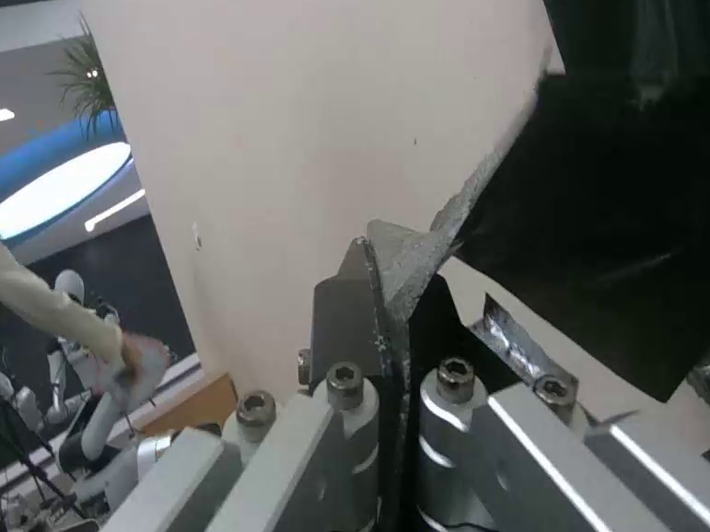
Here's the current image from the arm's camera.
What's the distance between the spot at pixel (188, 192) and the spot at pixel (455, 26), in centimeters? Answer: 102 centimeters
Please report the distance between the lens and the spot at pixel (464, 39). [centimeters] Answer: 51 centimeters
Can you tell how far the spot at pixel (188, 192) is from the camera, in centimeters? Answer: 132 centimeters
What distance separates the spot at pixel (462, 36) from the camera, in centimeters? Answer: 51 centimeters
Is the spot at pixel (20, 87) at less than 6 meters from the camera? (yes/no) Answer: Yes
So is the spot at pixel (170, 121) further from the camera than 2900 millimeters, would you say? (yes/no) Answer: No
